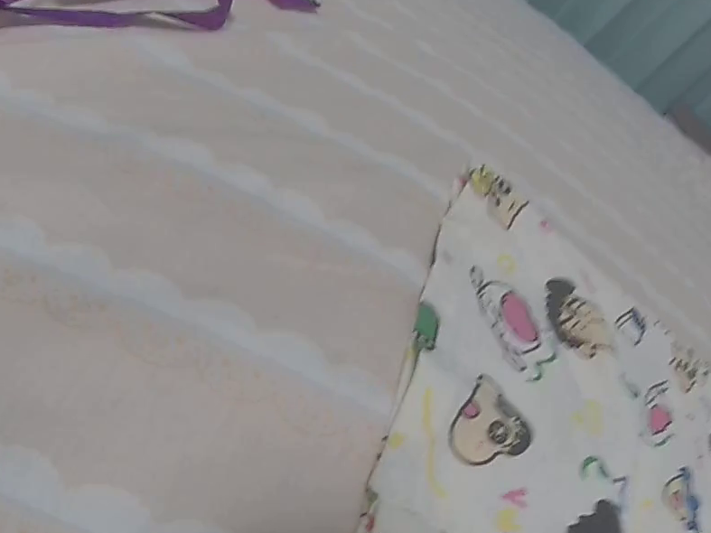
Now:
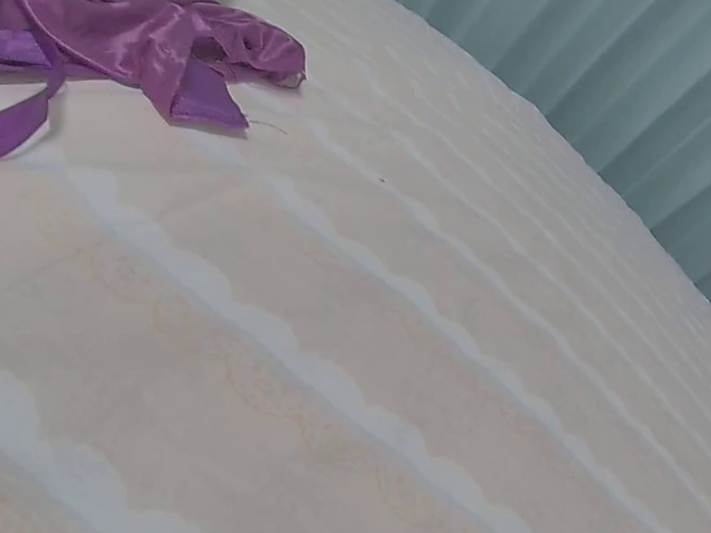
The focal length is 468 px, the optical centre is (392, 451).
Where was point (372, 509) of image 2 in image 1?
[458, 163]
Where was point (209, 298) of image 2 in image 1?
[357, 85]
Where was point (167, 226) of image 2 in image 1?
[320, 56]
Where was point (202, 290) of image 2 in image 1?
[353, 82]
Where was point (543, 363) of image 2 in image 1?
[516, 121]
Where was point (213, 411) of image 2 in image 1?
[384, 124]
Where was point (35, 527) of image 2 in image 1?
[344, 153]
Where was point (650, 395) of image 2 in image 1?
[591, 147]
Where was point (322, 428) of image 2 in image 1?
[426, 134]
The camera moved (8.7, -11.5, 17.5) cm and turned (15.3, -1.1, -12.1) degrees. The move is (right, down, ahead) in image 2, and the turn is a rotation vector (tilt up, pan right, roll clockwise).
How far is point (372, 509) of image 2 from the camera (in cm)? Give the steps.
Match in image 1: (458, 163)
Lens distortion: too large to triangulate
Depth by eye: about 14.3 cm
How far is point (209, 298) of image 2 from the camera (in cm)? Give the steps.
Match in image 1: (357, 85)
Lens distortion: too large to triangulate
Depth by eye: about 14.5 cm
